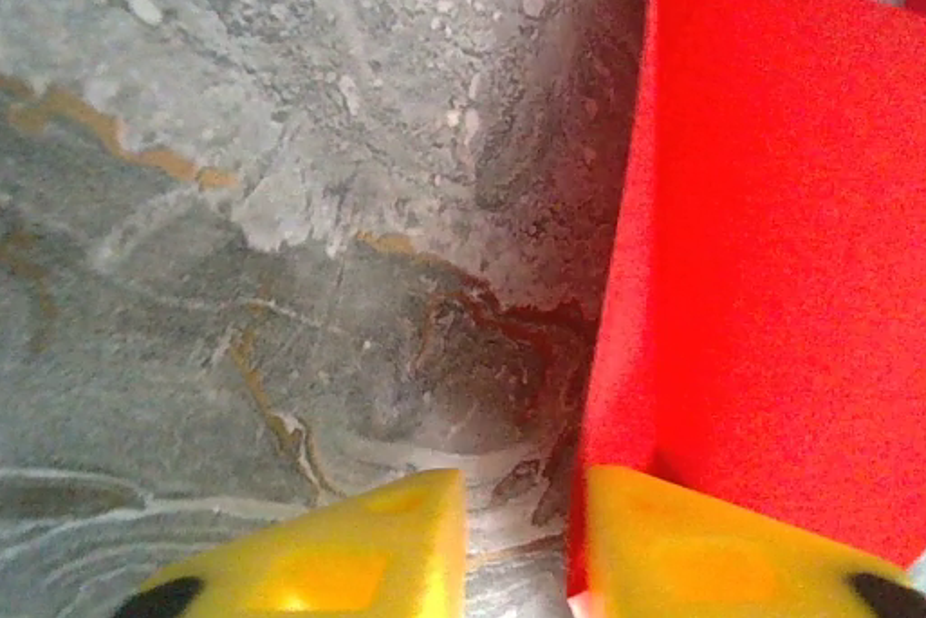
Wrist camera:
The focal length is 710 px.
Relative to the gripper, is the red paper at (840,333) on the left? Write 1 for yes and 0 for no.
0
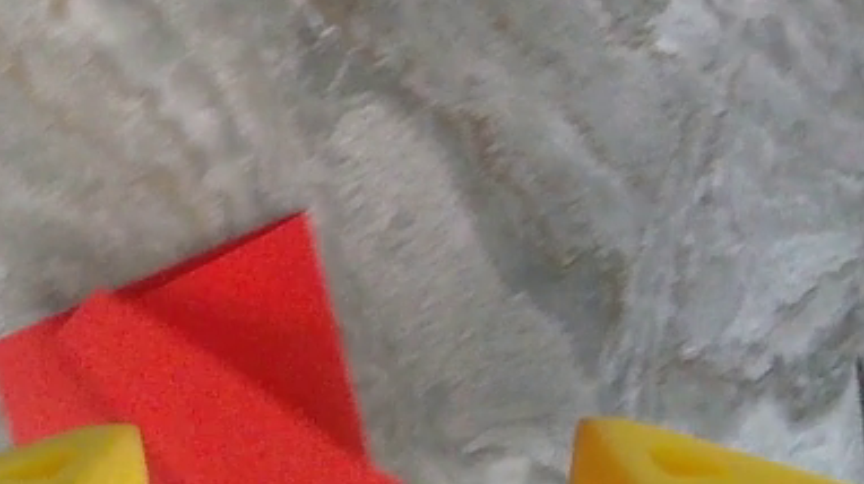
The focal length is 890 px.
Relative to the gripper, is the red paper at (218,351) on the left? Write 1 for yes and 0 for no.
1
